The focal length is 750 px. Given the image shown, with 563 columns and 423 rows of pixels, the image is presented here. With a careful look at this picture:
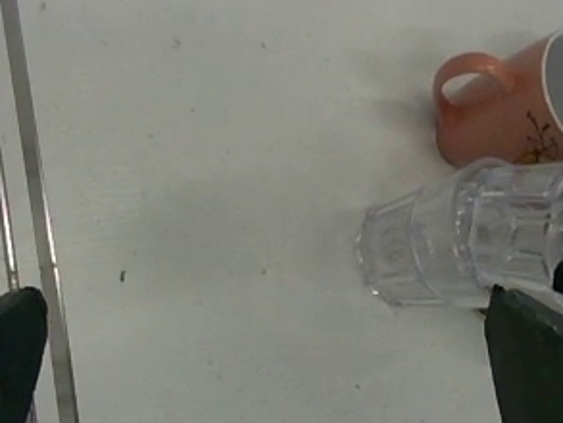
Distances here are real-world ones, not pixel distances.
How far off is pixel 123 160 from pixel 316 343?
0.151 m

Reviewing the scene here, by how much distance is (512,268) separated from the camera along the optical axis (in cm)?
37.6

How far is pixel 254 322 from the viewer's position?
413 mm

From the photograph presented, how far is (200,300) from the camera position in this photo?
39.7cm

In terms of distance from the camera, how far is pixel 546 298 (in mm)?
395

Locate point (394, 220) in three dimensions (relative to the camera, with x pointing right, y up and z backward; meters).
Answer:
(0.068, -0.005, -0.451)

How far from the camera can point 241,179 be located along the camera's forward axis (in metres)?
0.426

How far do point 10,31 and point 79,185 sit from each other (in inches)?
3.21

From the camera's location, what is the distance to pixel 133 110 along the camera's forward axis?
397 mm

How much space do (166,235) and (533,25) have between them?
15.63 inches

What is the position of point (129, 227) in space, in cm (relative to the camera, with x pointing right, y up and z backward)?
(-7.7, -0.8, -38.2)

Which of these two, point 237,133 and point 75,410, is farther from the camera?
point 237,133

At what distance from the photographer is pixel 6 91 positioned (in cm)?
36.0

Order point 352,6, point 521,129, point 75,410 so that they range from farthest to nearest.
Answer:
point 352,6 → point 521,129 → point 75,410

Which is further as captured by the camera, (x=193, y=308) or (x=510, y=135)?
(x=510, y=135)

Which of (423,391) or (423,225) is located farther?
(423,391)

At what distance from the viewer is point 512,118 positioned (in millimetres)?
458

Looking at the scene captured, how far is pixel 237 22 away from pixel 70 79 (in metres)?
0.115

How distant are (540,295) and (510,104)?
12.8cm

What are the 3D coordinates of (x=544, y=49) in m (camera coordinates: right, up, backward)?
(0.158, 0.097, -0.445)

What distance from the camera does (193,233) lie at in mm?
402

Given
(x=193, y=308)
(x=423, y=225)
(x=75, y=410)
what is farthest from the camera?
(x=423, y=225)

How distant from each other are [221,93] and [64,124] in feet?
0.316
